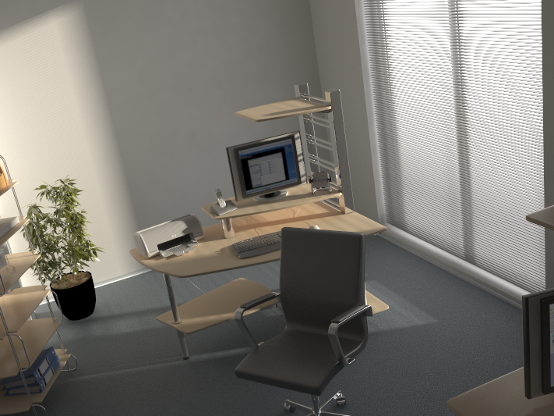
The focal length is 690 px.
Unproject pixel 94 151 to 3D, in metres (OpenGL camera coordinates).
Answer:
(-1.52, 0.47, -5.77)

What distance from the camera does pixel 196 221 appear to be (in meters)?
4.64

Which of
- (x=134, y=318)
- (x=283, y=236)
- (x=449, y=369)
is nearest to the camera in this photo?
(x=283, y=236)

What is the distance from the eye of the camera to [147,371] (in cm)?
457

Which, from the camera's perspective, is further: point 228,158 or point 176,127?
point 176,127

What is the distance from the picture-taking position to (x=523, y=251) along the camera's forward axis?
178 inches

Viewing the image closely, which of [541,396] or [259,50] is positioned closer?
[541,396]

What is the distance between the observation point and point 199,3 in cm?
583

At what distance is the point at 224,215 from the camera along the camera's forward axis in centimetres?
457

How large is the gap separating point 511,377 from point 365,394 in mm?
1626

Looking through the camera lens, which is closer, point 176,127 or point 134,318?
point 134,318

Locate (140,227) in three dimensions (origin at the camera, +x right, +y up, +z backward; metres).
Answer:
(-1.20, -0.17, -6.09)

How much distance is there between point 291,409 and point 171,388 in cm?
88

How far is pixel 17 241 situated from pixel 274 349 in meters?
3.06

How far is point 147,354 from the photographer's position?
4.79m

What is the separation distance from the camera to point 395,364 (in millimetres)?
4198

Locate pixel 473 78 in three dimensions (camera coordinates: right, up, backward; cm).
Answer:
(128, 84, -453)

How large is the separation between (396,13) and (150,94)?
2.12 meters

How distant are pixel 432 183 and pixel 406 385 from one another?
184 centimetres

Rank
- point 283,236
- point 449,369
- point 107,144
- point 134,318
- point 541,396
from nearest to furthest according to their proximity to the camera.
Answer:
1. point 541,396
2. point 283,236
3. point 449,369
4. point 134,318
5. point 107,144

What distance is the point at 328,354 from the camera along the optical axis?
344 centimetres

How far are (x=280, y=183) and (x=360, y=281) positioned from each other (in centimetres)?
139

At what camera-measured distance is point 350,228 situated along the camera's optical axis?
4.44 meters
